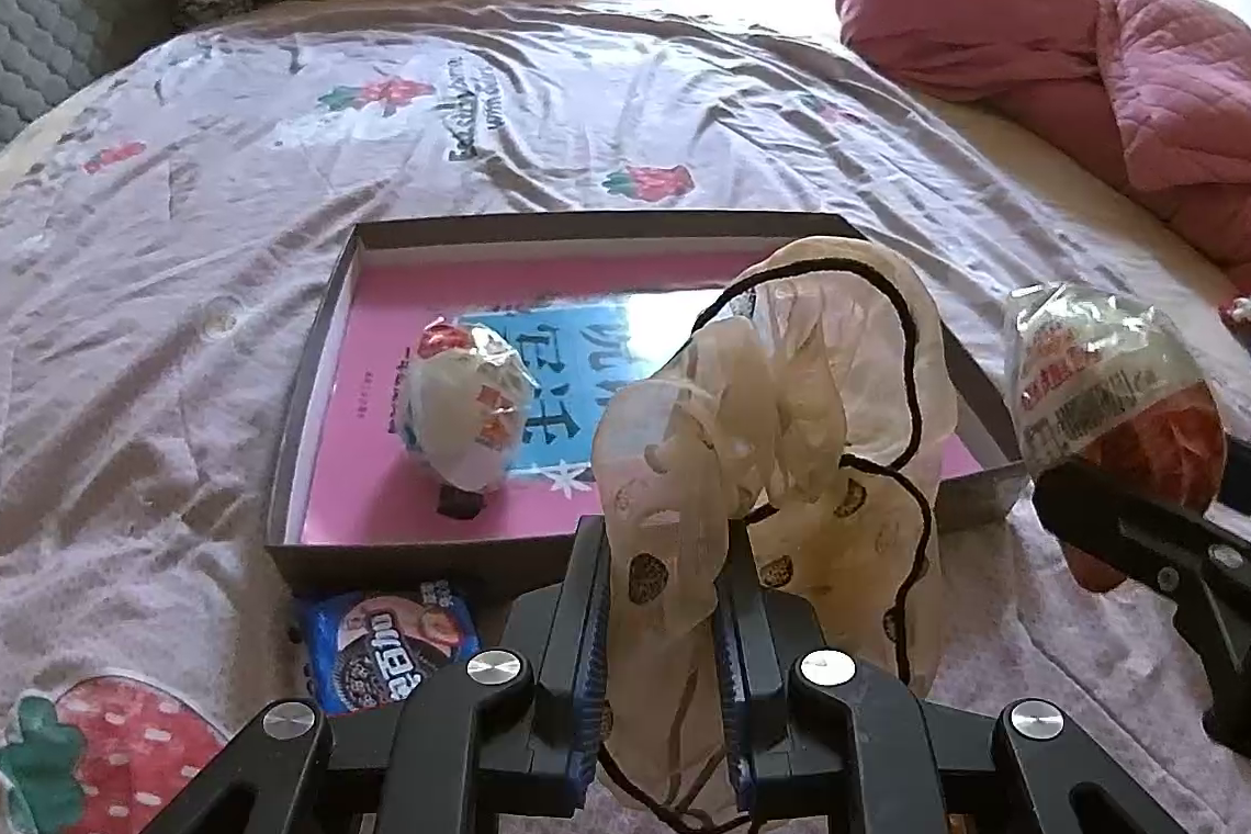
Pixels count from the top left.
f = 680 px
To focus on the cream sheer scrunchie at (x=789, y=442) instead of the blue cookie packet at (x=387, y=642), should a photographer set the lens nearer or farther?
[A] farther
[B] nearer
[B]
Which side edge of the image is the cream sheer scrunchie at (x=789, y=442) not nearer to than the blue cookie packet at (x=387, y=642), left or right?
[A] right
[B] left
[B]
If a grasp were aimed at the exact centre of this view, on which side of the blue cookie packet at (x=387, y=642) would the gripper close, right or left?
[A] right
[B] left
[A]
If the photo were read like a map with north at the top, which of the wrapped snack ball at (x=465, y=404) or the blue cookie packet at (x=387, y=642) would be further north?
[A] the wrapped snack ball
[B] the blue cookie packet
[A]
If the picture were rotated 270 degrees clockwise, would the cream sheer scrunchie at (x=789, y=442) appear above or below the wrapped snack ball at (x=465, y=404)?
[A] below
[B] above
[B]
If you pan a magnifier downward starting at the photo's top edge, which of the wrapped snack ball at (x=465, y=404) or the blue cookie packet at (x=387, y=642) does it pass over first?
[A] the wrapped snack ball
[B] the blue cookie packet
[A]
